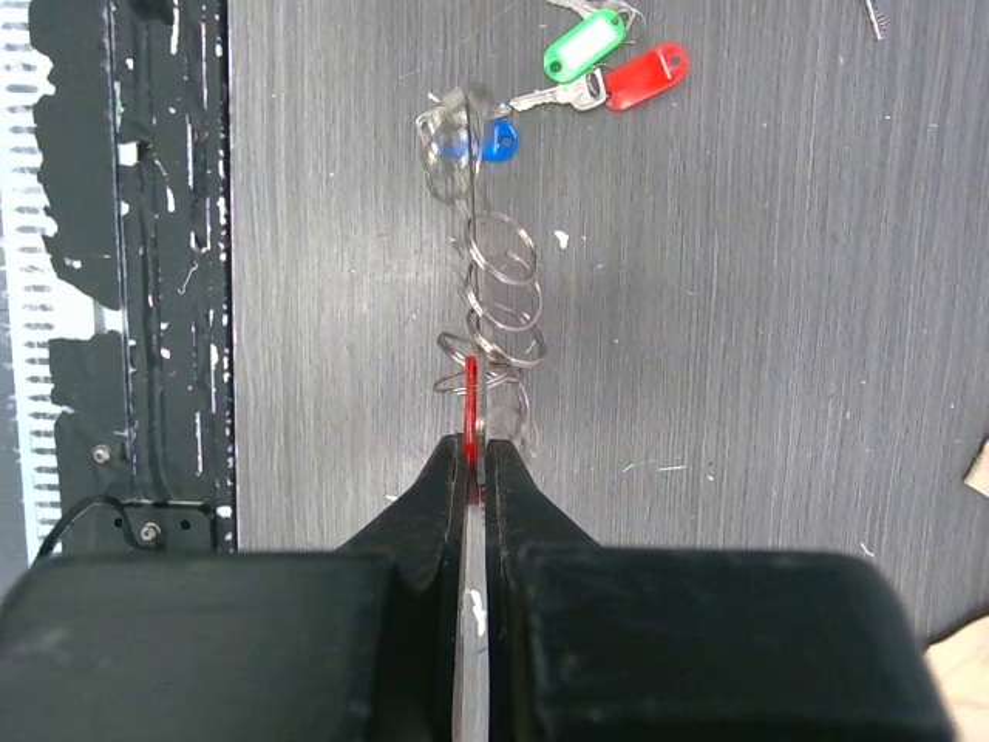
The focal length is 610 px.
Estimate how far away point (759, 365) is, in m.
0.362
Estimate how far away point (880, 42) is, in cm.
33.7
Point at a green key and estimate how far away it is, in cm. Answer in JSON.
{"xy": [580, 47], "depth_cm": 33.0}
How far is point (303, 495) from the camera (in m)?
0.371
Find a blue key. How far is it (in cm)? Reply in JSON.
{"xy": [495, 142], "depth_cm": 34.1}
